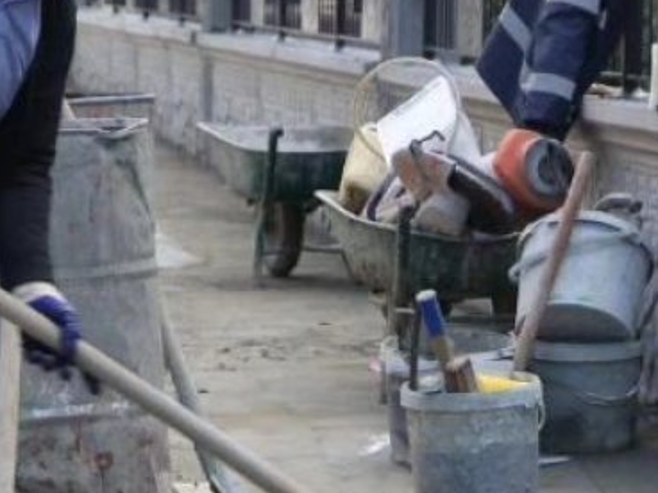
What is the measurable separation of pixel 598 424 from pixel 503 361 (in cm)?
35

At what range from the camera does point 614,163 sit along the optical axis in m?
10.1

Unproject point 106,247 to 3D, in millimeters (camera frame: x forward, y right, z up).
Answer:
(6981, -522, -3)

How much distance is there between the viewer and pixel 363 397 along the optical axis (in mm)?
10464

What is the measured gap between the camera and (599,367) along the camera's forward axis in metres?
9.07

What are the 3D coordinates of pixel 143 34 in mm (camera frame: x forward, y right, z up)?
(23520, -1456, 1667)

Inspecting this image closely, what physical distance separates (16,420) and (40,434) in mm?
331

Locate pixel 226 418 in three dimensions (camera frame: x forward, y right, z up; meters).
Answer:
(9.99, -0.35, -0.58)

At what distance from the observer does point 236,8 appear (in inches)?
796

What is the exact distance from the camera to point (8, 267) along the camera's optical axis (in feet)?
18.4

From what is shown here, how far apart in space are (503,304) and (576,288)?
1.71m

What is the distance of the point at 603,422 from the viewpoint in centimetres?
911

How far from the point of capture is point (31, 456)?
6882 millimetres

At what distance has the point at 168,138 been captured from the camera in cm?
2279

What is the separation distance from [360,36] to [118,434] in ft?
30.0

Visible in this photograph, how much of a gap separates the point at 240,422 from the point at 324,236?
5735mm

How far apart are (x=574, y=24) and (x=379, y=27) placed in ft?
15.3

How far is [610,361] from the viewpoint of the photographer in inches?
357
